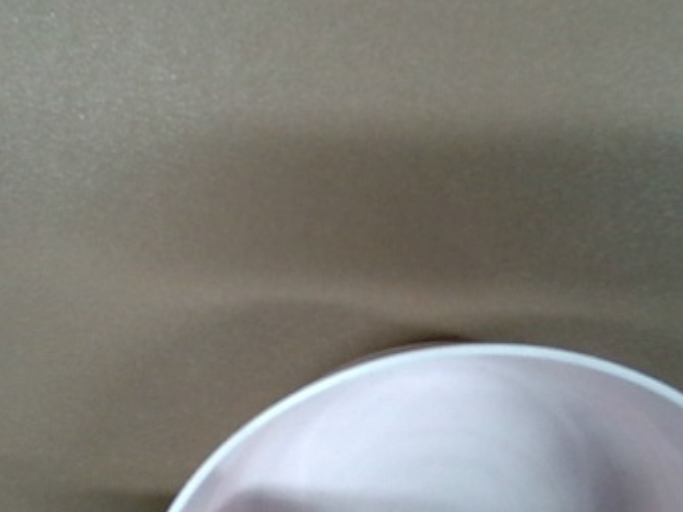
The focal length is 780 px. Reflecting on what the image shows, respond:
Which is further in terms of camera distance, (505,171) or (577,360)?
(505,171)

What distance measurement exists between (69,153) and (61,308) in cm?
3.2

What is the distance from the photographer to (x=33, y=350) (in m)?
0.161

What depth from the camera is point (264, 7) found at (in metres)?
0.153

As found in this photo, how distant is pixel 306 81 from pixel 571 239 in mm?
61

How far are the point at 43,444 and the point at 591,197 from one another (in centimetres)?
12.6

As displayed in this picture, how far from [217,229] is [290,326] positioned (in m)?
0.025

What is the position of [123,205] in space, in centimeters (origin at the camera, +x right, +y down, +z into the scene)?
(-4.5, -1.0, 15.7)

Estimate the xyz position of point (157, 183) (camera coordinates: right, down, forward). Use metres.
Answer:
(-0.037, -0.014, 0.157)

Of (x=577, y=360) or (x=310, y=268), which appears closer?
(x=577, y=360)

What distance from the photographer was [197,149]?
0.512 ft

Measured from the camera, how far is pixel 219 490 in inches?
6.13

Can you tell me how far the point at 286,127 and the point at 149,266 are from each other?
0.130 feet

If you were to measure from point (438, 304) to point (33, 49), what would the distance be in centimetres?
9.6

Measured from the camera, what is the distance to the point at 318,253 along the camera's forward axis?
159 millimetres

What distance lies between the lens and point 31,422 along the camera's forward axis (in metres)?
0.163

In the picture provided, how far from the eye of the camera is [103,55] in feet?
0.503

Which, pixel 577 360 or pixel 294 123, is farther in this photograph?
pixel 294 123

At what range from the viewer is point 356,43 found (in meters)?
0.154

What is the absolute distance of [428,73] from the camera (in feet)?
0.510

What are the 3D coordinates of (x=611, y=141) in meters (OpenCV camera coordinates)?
(0.052, -0.022, 0.158)
